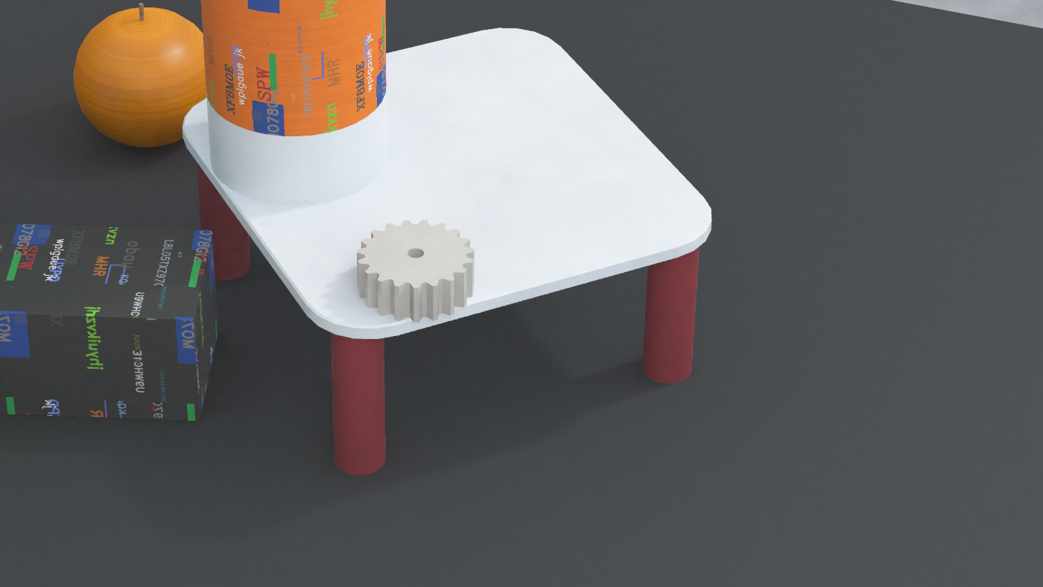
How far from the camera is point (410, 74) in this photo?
151.1cm

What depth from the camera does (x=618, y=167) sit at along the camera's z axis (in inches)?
56.83

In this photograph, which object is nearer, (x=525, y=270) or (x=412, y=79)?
(x=525, y=270)

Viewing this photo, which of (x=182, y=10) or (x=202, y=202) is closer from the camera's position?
(x=202, y=202)

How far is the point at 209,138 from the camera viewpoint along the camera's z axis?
1.429 meters

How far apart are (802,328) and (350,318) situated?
27.2 cm

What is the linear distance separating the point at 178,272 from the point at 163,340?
4.0cm

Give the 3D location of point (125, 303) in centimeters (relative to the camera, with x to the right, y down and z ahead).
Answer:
(-19.0, 0.5, 139.6)

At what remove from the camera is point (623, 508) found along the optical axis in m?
1.377

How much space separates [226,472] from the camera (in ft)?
4.573

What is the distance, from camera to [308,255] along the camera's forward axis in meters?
1.379

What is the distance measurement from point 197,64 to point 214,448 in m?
0.269

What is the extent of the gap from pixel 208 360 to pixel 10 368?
0.327ft

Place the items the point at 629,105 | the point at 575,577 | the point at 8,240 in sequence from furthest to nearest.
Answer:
the point at 629,105
the point at 8,240
the point at 575,577

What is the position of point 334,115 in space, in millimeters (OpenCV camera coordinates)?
(-89, -85, 1388)

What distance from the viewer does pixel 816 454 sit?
1.412 metres

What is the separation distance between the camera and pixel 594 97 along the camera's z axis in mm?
1496
